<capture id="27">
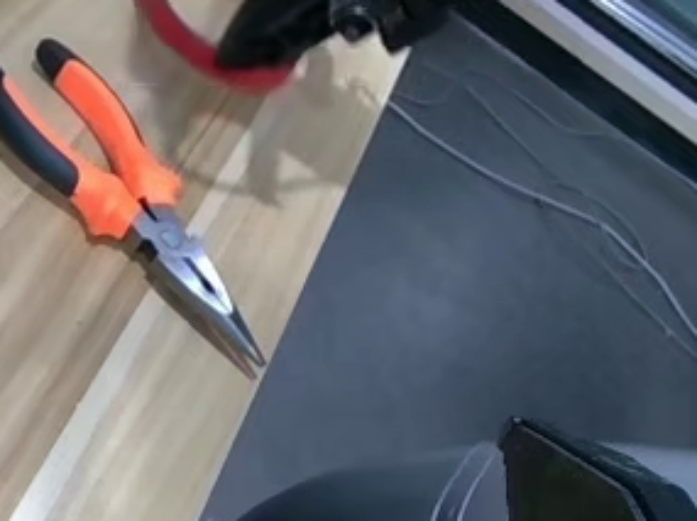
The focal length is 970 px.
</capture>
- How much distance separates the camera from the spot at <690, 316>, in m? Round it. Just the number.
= 1.8
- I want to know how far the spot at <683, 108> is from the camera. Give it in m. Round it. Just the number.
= 2.1
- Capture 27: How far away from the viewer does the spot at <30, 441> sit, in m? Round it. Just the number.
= 0.3
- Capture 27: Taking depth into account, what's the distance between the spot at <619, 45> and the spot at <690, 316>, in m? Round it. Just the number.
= 0.6
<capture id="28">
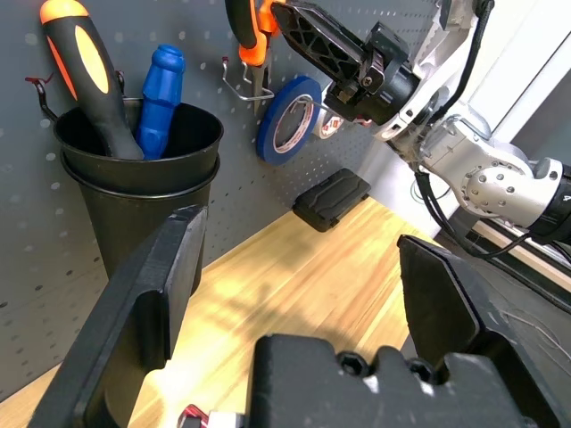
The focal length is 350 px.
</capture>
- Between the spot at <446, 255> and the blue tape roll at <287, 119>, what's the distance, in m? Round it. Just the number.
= 0.4
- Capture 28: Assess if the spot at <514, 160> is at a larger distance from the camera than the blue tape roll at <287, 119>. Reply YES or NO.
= NO
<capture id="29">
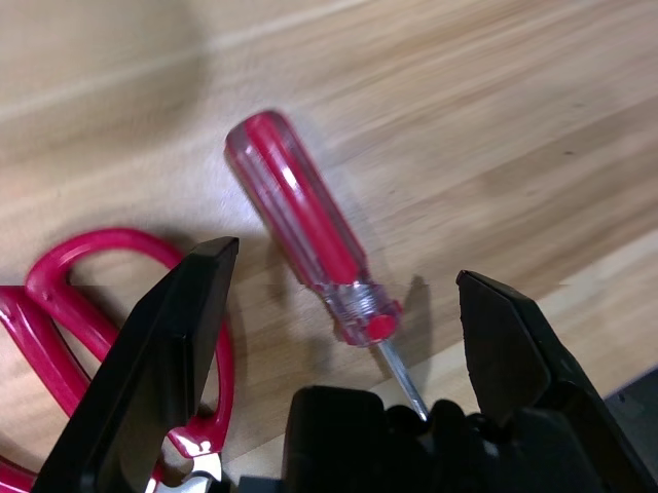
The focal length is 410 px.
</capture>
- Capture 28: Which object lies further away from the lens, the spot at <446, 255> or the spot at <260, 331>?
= spot at <260, 331>
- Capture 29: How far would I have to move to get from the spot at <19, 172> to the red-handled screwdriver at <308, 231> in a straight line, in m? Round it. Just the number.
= 0.1
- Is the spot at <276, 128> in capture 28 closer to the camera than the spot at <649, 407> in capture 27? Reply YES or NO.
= YES
